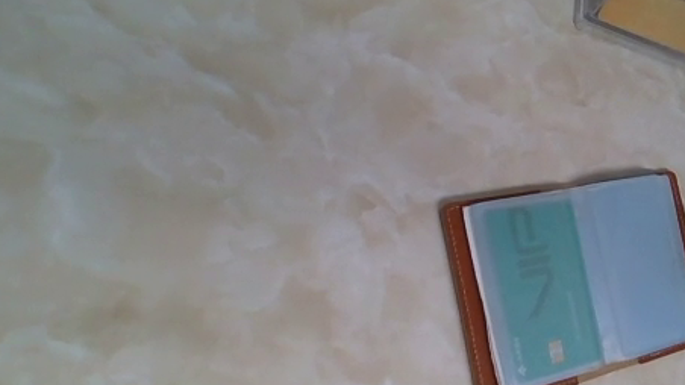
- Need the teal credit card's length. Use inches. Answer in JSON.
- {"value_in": 3.6}
